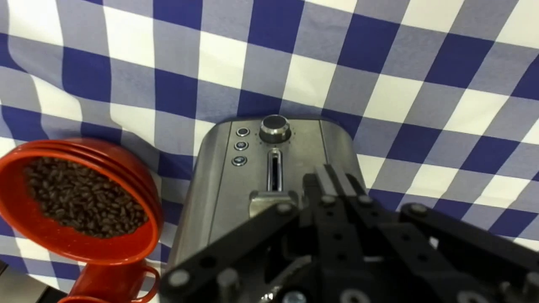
the round knob seen at <276, 133> physical width (m) = 0.024
camera-to-round knob seen at <276, 133> distance (m) = 0.244
